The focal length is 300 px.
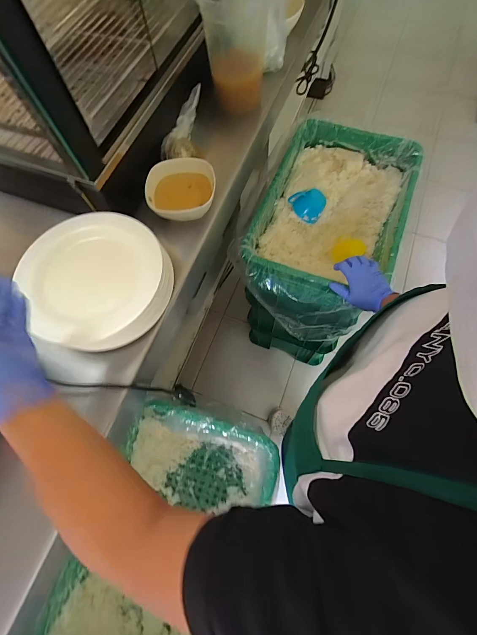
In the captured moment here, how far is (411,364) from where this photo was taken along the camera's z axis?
0.771ft

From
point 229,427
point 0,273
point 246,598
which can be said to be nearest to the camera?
point 246,598

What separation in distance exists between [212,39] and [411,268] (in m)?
1.550

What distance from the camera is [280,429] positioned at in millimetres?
1236

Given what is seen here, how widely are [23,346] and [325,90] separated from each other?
2313mm

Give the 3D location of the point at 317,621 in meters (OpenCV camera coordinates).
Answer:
(0.038, 0.145, 0.142)

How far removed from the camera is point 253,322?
1.159m

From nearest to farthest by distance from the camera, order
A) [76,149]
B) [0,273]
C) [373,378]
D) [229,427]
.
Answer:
1. [373,378]
2. [76,149]
3. [229,427]
4. [0,273]

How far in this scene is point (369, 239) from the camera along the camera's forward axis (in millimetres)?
905

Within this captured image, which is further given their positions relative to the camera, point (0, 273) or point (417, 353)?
point (0, 273)

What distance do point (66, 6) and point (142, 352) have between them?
72.0 cm

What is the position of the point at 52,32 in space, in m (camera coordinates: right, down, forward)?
(-0.414, -0.636, 0.665)

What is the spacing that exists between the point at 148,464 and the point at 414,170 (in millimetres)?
1019

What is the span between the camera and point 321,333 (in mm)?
800

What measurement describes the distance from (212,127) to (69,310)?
1.874 feet

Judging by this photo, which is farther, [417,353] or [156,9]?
[156,9]

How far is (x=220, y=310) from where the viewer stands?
1462mm

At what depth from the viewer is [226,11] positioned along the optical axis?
21.70 inches

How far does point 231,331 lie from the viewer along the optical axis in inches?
59.03

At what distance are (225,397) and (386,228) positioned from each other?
1011 mm

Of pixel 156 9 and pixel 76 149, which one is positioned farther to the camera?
pixel 156 9

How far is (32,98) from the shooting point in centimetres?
38.2

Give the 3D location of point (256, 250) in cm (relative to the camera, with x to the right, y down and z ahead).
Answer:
(5.0, -18.5, 82.6)
